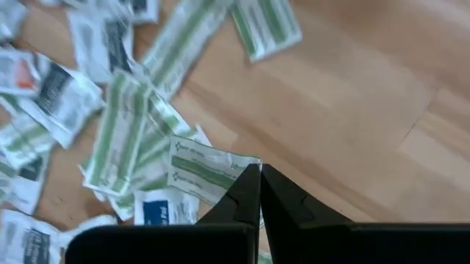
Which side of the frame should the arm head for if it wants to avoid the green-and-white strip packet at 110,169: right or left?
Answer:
Right.
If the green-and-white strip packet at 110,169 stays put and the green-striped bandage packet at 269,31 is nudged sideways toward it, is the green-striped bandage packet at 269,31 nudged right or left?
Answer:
Left.
